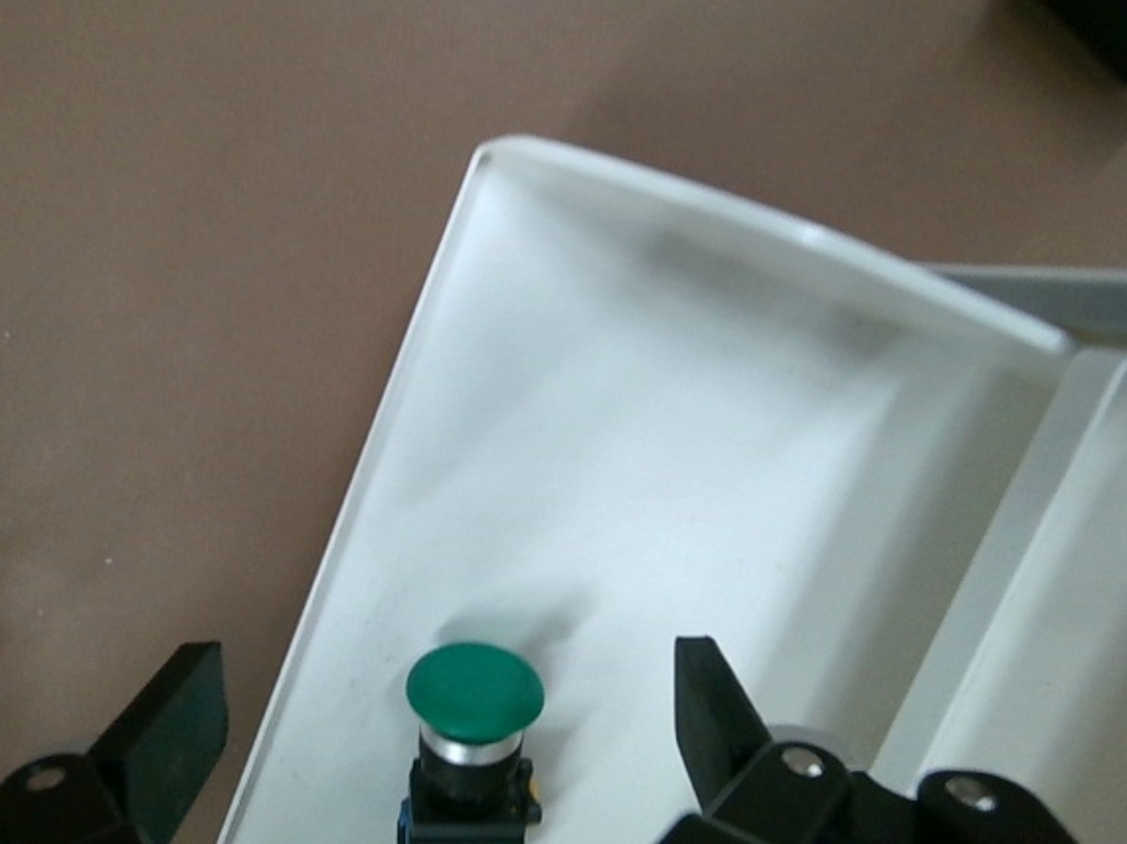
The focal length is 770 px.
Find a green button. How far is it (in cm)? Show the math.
Location: (475, 690)
Opposite edges: (408, 693), (542, 693)
Size in pixels = 542 - 408 = 134 px
Physical size ≈ 3.7 cm
Depth = focal length × physical size / size in pixels = 770 × 3.7 / 134 = 21.3 cm
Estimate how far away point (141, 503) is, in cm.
30.1
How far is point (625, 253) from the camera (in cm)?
21.6
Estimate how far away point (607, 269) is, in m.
0.216
